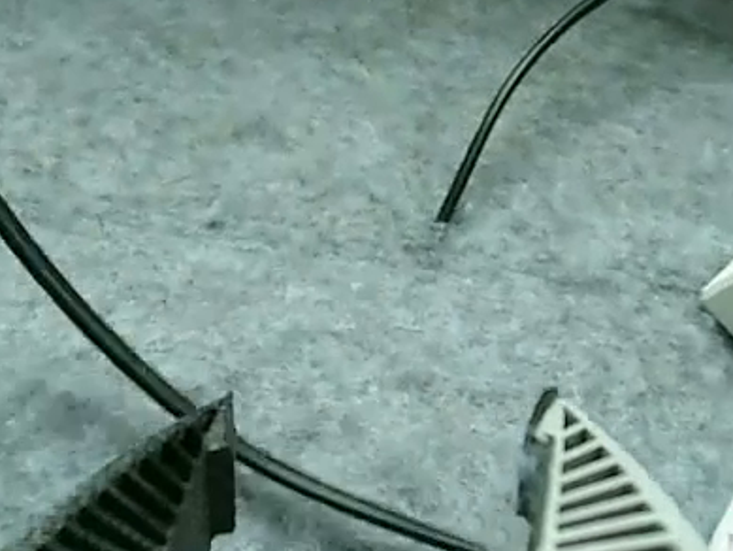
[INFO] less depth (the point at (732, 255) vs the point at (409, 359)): The point at (409, 359)
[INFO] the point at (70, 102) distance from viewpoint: 210 mm
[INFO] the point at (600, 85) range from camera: 258 mm
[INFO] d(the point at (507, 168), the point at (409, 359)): 67 mm
